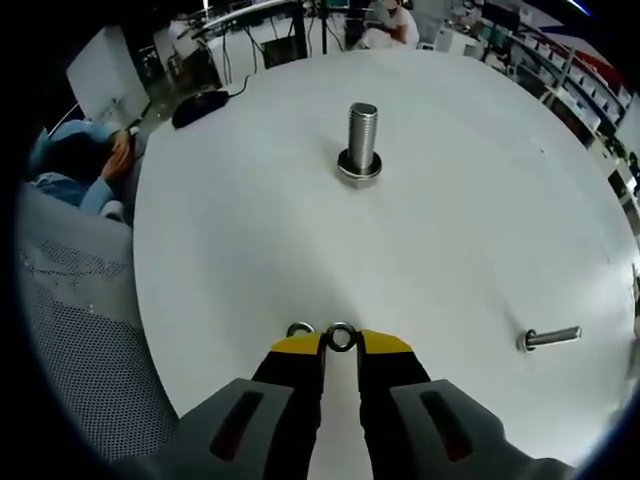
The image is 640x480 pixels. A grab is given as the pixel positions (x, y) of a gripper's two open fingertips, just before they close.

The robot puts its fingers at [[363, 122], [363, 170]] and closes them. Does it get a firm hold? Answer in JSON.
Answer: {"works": true}

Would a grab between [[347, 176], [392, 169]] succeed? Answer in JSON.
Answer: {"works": false, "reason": "misses"}

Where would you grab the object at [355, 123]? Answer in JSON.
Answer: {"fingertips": [[326, 149], [391, 136]]}

